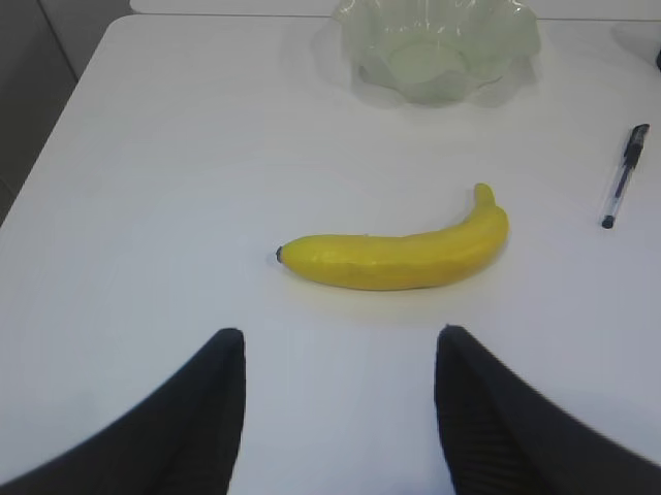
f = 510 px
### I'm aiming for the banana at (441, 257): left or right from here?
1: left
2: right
2: right

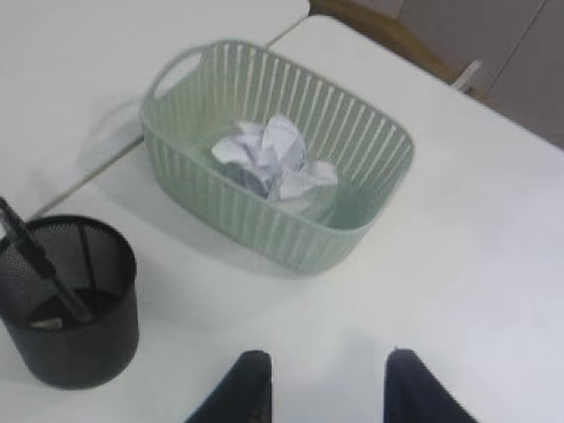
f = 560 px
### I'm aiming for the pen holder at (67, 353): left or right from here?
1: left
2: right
1: left

